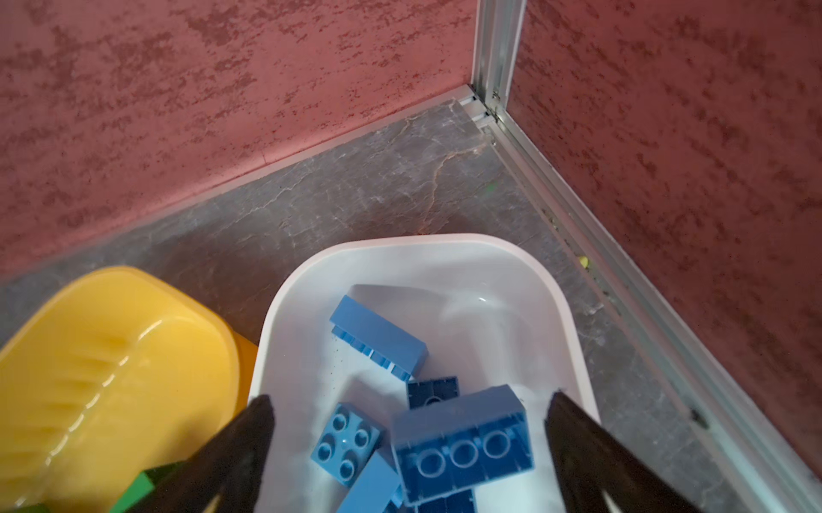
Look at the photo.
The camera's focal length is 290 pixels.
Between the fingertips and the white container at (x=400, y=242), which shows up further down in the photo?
In the photo, the fingertips appear further down.
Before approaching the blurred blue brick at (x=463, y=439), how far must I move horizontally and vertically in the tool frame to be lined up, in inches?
Move the gripper 1.0 in right and 1.4 in down.
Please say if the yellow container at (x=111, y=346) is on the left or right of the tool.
Left!
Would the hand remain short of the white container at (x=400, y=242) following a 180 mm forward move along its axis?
No
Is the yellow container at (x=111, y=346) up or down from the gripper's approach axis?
To aim directly at the yellow container at (x=111, y=346), the end effector must shift, in its own frame, down.
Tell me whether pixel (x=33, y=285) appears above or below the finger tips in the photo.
In the photo, pixel (x=33, y=285) is above the finger tips.
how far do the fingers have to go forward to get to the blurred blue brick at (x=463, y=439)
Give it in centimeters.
Still 1.4 cm.
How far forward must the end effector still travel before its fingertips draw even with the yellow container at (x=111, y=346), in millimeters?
The yellow container at (x=111, y=346) is 107 mm ahead.
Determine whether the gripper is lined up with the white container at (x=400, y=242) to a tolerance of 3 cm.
Yes
